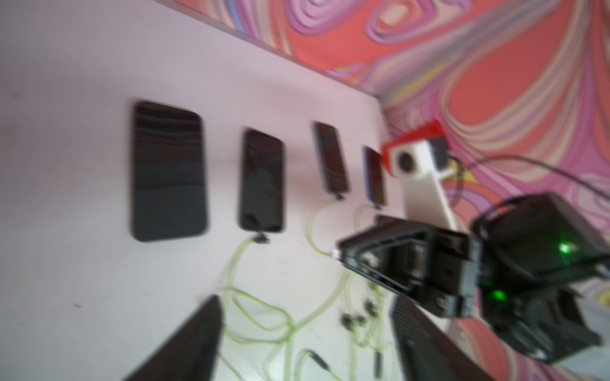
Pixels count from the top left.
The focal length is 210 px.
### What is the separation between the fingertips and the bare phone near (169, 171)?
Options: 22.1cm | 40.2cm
22.1cm

